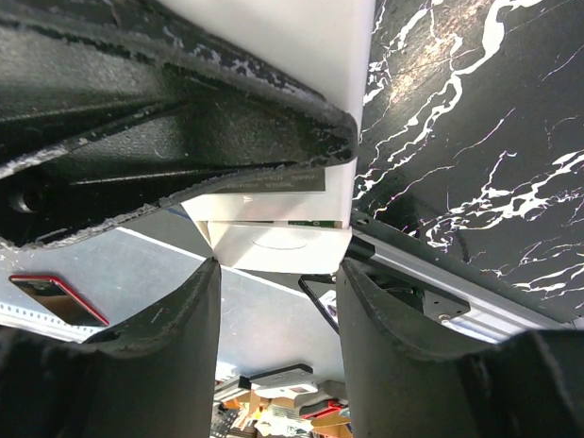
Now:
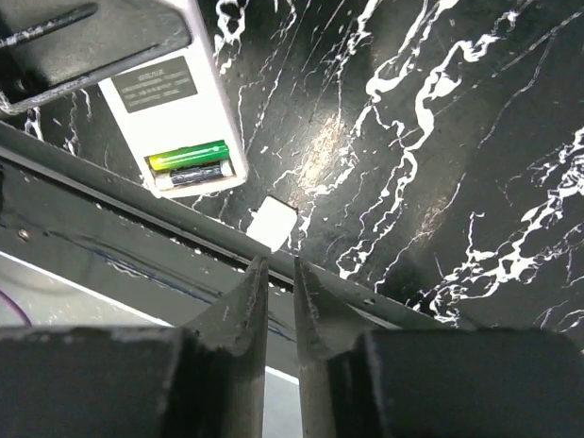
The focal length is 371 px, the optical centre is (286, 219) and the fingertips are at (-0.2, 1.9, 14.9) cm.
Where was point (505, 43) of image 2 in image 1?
out of view
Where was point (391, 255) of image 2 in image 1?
[400, 185]
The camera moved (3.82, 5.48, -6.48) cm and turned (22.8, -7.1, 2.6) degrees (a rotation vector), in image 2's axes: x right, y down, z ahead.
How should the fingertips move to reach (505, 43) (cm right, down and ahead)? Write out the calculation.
Same point in image 1: out of view, so can't triangulate
Estimated depth ~ 26.4 cm
Right of the camera ~ 15.8 cm
Down from the camera ~ -12.7 cm
From the fingertips = (right, down, depth) - fingertips = (15.8, -12.7, 26.4) - (-0.2, 1.9, 14.9) = (16.0, -14.6, 11.5) cm
Would closing now pinch that exact spot? no
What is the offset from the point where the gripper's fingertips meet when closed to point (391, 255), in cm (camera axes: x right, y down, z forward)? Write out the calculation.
Same point in image 1: (400, 185)
Lens distortion: small
With the camera's turn undone = (400, 185) rotated by (-22.8, 7.1, -2.6) degrees = (461, 332)
Disparity in y = 332 - 255 = 77 px
Pixels from centre = 332 - 219 = 113 px
Depth = (focal length * move down - pixels from centre * move ahead) / disparity = (371 * 5.48 - 113 * (-6.48)) / 77 = (2033.08 - (-732.24)) / 77 = 2765.32 / 77 = 35.9 cm
Right of the camera = (x - centre x) * depth / focal length = (391 - 286) * 35.9 / 371 = 10.2 cm
Down from the camera = (y - centre y) * depth / focal length = (255 - 219) * 35.9 / 371 = 3.5 cm
From the fingertips = (right, down, depth) - fingertips = (10.2, 3.5, 35.9) - (-0.2, 1.9, 14.9) = (10.4, 1.6, 21.0) cm
Would closing now pinch that exact spot? no
